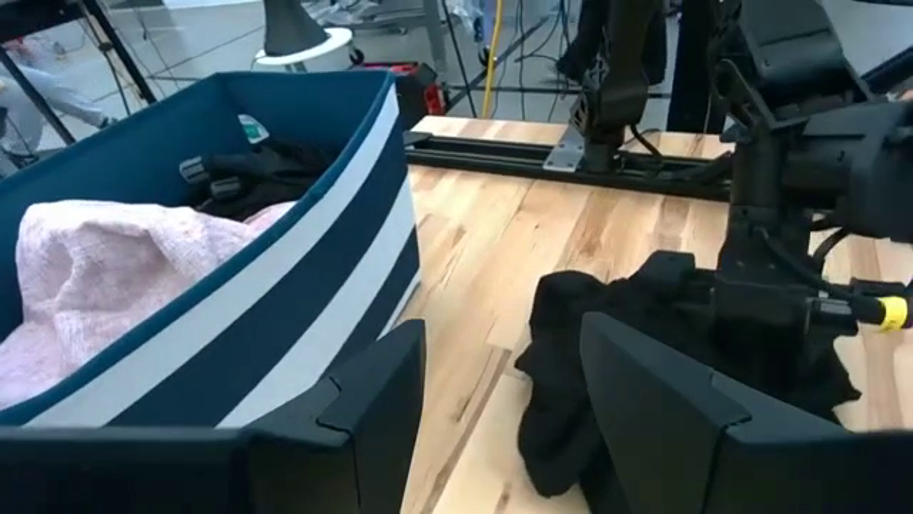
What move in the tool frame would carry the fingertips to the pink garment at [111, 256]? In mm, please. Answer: Left 244 millimeters; down 46 millimeters; forward 192 millimeters
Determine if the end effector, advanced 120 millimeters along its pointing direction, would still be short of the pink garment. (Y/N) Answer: Y
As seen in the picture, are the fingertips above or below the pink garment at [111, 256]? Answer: Below
